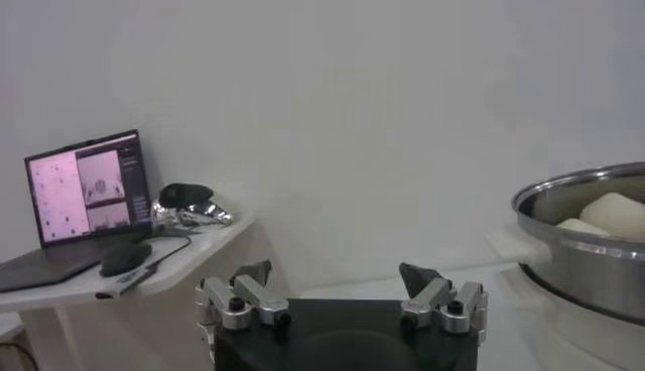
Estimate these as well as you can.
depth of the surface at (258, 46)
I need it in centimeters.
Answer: 73.2
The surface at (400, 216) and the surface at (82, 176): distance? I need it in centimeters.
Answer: 78.4
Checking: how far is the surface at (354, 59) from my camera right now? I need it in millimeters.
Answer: 701
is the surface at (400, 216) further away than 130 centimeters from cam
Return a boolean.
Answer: False
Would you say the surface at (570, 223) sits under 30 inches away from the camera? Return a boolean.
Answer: True
